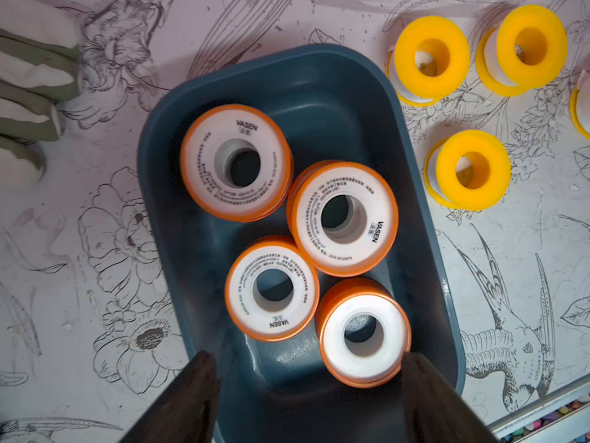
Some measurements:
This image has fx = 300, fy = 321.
I need to know: is the spot at (101, 36) over 41 centimeters from the camera? (Y/N)
Answer: N
depth of the spot at (91, 8)
Answer: approx. 24.5 centimeters
Depth reading at the spot at (124, 194)?
Answer: approx. 25.7 centimeters
Depth of the spot at (465, 126) from the viewer?
Answer: approx. 24.5 centimeters
What's the z-distance of the spot at (174, 334) from the camera?
Answer: approx. 26.6 centimeters
